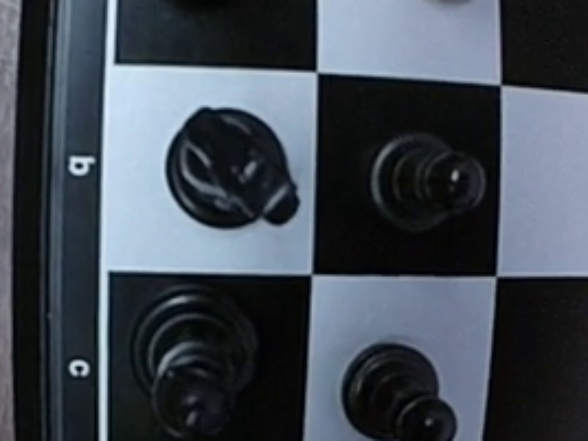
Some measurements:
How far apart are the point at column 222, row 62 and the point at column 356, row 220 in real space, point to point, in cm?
The vector from the point at column 222, row 62 to the point at column 356, row 220 has a length of 3.2cm.
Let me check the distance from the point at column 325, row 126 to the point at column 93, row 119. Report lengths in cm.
Measured point to point, the point at column 325, row 126 and the point at column 93, row 119 are 3.6cm apart.
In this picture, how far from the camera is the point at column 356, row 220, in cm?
The camera is separated from the point at column 356, row 220 by 11.7cm.
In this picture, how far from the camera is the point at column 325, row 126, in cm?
The image puts the point at column 325, row 126 at a depth of 11.5cm.
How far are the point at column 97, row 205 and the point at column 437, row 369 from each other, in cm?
The straight-line distance between the point at column 97, row 205 and the point at column 437, row 369 is 6.1cm.
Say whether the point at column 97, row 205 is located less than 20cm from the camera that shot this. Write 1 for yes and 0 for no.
1
